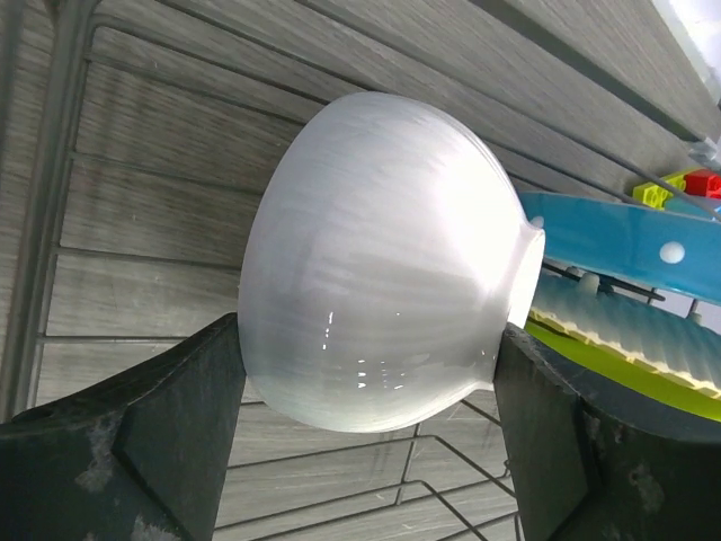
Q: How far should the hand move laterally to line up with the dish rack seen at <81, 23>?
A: 94 mm left
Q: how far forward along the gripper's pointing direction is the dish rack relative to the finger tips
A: Approx. 80 mm
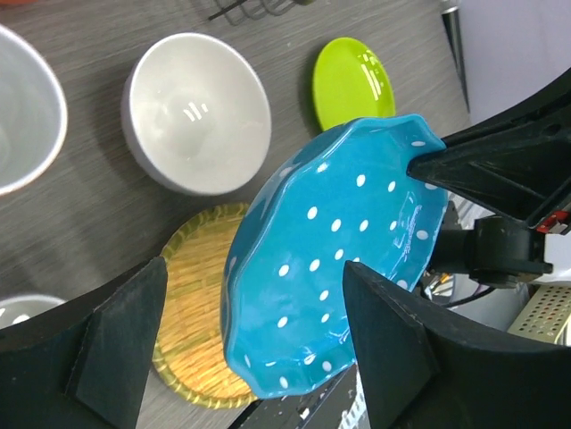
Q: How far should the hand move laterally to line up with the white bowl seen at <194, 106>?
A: 52 mm left
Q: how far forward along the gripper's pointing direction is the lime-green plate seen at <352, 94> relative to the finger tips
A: Approx. 341 mm
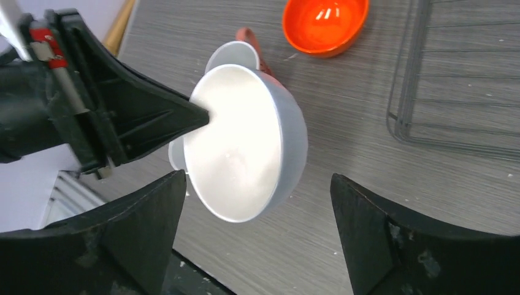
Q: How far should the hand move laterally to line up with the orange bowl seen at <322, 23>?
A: 87 mm right
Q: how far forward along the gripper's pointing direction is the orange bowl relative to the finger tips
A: Approx. 287 mm
